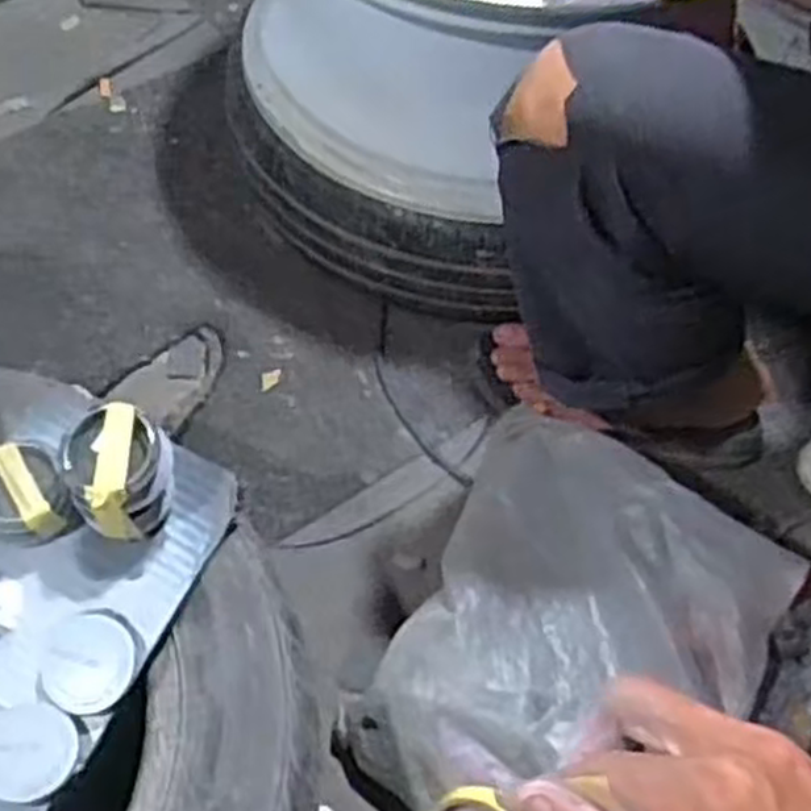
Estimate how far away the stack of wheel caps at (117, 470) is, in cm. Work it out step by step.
Endpoints: (117, 400), (117, 540)
Real span ≈ 8.6 cm
Span in the image = 540 − 400 = 140 px
Focal length ≈ 1040 px
Depth = focal length × real span / span in the image = 1040 × 8.6 / 140 = 63.9 cm
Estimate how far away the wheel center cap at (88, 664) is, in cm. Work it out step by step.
Endpoints: (88, 612), (88, 715)
Real span ≈ 6.3 cm
Span in the image = 715 − 612 = 103 px
Depth = focal length × real span / span in the image = 1040 × 6.3 / 103 = 63.6 cm
